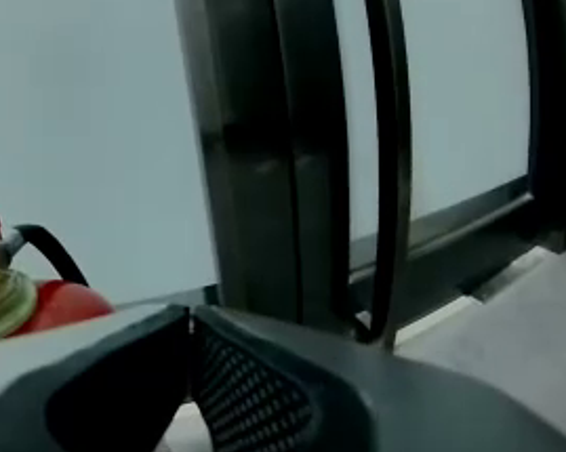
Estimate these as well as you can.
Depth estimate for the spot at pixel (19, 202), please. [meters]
Its depth is about 0.314 m.
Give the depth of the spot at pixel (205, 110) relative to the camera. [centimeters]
That's 29.3 cm.
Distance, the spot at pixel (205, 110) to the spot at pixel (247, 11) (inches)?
Around 6.5 in, point to point.
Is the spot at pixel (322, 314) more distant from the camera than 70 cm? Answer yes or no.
No
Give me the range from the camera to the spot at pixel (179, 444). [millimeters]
Around 461 mm.
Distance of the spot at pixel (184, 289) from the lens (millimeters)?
455 mm or so.
